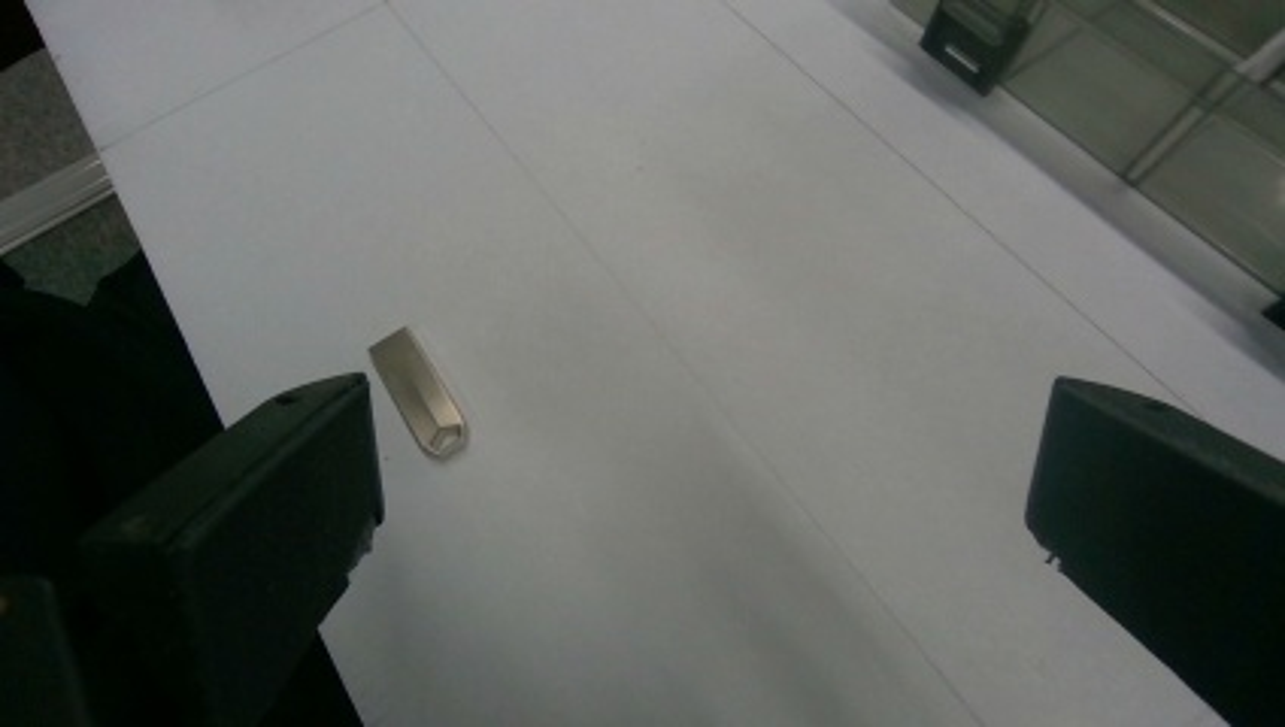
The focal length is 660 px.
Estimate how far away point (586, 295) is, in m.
0.18
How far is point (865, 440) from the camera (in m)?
0.16
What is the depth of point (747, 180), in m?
0.20
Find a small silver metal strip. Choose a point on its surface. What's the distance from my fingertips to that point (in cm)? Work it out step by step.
Where the fingertips would meet: at (693, 401), depth ≈ 11.2 cm
Small silver metal strip: at (407, 371), depth ≈ 17.4 cm
Ahead = object depth − fingertip depth = 17.4 − 11.2 = 6.2 cm
Right of the fingertips ≈ -7.1 cm
Down from the fingertips ≈ -0.4 cm
Distance = √(ahead² + right² + down²) = √(6.2² + (-7.1)² + (-0.4)²) = 9.4 cm
